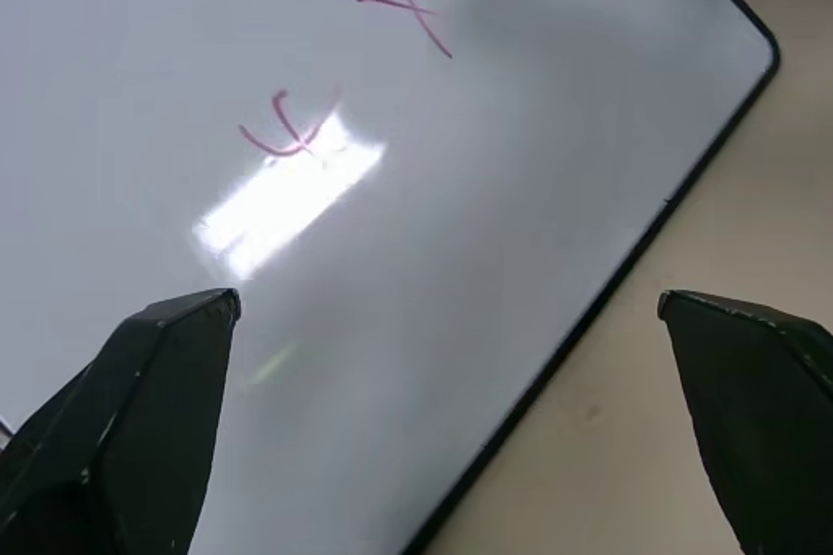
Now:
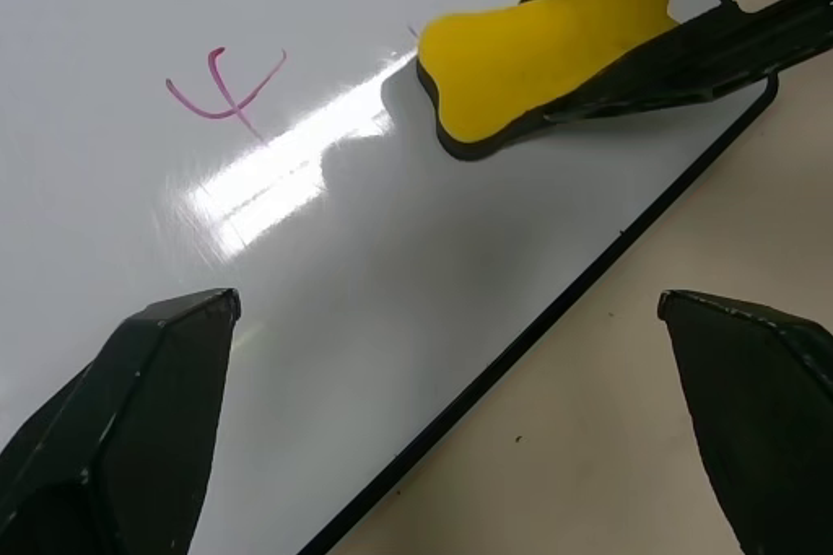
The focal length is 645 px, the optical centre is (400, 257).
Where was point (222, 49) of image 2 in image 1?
[284, 92]
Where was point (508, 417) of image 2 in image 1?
[580, 397]
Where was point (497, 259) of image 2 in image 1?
[550, 255]
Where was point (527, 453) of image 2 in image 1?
[602, 428]
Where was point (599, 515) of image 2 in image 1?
[675, 477]
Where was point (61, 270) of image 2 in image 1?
hidden
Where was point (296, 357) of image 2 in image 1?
[386, 364]
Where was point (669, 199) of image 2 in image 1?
[696, 181]
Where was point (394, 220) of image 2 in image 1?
[455, 230]
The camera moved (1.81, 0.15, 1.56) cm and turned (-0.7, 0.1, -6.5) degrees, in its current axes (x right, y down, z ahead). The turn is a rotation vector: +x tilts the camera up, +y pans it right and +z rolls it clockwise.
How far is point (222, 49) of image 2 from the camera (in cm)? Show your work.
Same point in image 1: (284, 92)
Lens distortion: small
Corrected for the turn = (284, 92) rotated by (0.7, -0.1, 6.5) degrees = (302, 71)
Disparity in x = 302 - 222 = 80 px
Pixels from centre = 302 - 400 = -98 px
Depth = (focal length * move right - pixels from centre * move ahead) / disparity = (645 * 1.81 - (-98) * 1.56) / 80 = (1167.45 - (-152.88)) / 80 = 1320.33 / 80 = 16.5 cm
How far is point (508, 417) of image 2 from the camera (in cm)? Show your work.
Same point in image 1: (580, 397)
Lens distortion: small
Corrected for the turn = (580, 397) rotated by (0.7, -0.1, 6.5) degrees = (562, 408)
Disparity in x = 562 - 508 = 54 px
Pixels from centre = 562 - 400 = 162 px
Depth = (focal length * move right - pixels from centre * move ahead) / disparity = (645 * 1.81 - 162 * 1.56) / 54 = (1167.45 - 252.72) / 54 = 914.73 / 54 = 16.9 cm
